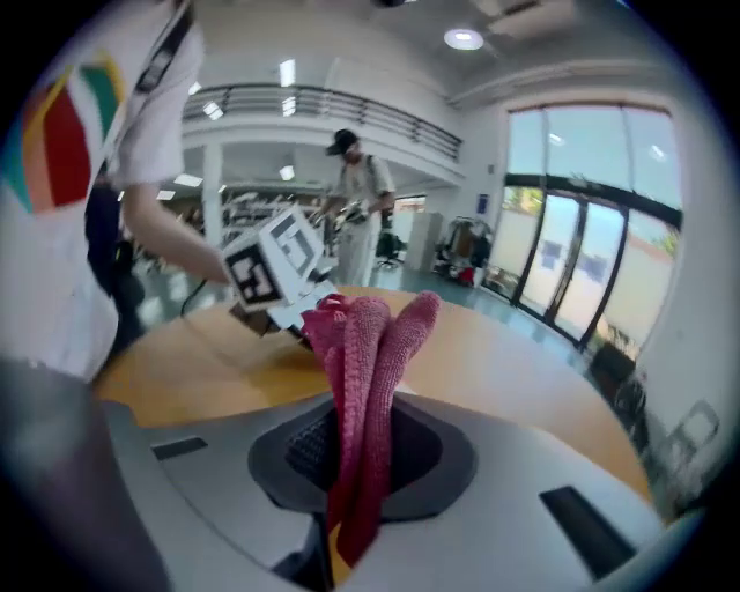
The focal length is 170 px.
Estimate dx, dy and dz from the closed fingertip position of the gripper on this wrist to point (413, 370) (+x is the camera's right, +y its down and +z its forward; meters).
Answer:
(0.079, 0.051, 0.149)

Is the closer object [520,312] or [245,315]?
[245,315]

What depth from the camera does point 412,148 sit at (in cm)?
285.4

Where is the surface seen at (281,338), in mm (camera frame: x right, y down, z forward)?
(-148, 61, 286)

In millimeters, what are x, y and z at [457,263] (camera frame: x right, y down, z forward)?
(1989, -880, 3557)

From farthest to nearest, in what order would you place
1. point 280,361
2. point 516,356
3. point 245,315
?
point 516,356 > point 280,361 > point 245,315

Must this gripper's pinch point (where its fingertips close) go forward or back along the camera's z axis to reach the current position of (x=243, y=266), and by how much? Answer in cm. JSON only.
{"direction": "forward", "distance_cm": 3.0}

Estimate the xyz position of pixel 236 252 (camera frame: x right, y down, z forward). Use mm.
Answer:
(-115, -45, 132)

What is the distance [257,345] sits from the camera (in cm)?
26.1

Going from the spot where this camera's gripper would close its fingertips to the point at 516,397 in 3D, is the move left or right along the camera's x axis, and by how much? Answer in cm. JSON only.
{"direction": "right", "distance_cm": 25.0}

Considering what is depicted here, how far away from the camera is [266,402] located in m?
0.17

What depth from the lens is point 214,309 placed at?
0.34 metres

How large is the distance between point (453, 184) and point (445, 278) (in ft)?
7.58

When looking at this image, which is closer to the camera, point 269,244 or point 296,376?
point 269,244

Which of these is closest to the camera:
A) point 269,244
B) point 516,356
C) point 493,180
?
point 269,244

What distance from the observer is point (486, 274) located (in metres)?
3.46

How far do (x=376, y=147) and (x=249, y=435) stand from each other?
13.329ft

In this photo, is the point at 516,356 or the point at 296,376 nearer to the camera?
the point at 296,376

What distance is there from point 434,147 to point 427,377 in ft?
15.94

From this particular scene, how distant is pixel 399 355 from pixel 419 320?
0.02 m

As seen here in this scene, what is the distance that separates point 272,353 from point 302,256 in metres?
0.17

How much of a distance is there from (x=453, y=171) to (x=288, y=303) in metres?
4.86

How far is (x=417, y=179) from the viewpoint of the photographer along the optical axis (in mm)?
3715

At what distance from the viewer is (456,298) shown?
112.34 inches

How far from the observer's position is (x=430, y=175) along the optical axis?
3260mm

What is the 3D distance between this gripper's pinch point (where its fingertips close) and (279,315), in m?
0.12

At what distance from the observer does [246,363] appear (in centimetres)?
22.1
